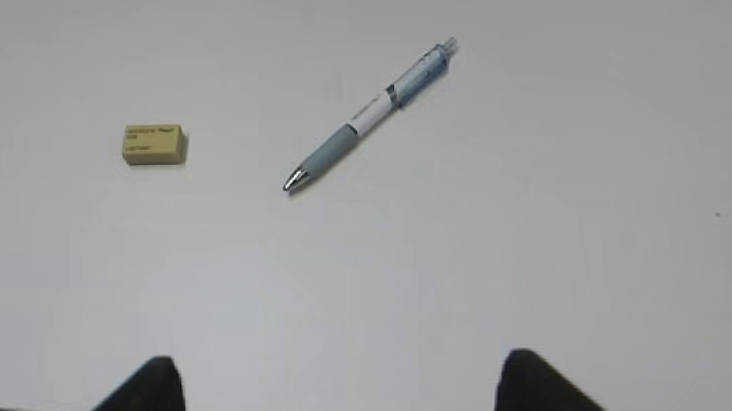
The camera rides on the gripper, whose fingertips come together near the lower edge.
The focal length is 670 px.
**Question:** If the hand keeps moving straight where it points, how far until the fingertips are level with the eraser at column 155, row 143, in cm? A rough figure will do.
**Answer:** Approximately 28 centimeters.

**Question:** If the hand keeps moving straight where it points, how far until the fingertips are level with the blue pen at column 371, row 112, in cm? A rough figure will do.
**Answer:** Approximately 29 centimeters.

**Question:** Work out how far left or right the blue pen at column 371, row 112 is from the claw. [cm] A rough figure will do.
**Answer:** Right by 2 centimeters.

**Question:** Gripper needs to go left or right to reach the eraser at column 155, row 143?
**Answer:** Left.

